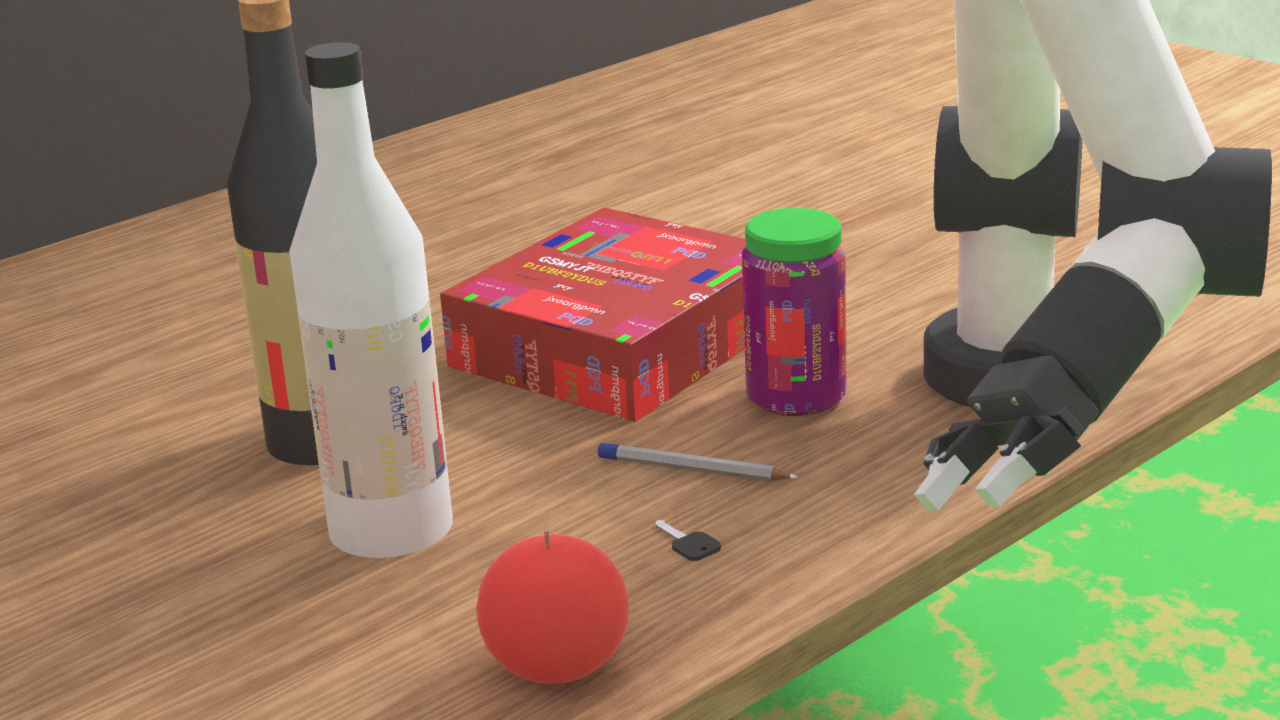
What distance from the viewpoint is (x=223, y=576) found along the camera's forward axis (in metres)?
1.16

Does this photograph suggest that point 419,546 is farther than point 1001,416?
Yes

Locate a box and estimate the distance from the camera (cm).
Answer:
[603, 313], 133.3 cm

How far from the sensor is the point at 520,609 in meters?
1.00

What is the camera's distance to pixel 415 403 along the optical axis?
1140 mm

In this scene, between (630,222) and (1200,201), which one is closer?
(1200,201)

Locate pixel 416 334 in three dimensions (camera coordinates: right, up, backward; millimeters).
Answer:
(-128, 15, -1127)

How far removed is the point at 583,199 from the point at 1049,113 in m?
0.57

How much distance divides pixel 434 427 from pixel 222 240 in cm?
56.1

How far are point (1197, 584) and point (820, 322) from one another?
1.58 meters

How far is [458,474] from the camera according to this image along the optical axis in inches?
49.60

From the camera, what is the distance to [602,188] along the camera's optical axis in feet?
5.64

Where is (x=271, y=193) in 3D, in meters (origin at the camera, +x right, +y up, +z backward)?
(-0.225, 0.102, -1.201)

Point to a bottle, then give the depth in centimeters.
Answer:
[366, 332], 110.8 centimeters

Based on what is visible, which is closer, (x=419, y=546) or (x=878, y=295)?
(x=419, y=546)

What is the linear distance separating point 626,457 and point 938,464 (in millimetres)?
264

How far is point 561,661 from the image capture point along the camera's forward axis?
1.01 metres

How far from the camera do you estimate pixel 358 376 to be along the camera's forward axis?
3.672 ft

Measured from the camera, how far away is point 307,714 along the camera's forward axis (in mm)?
1031
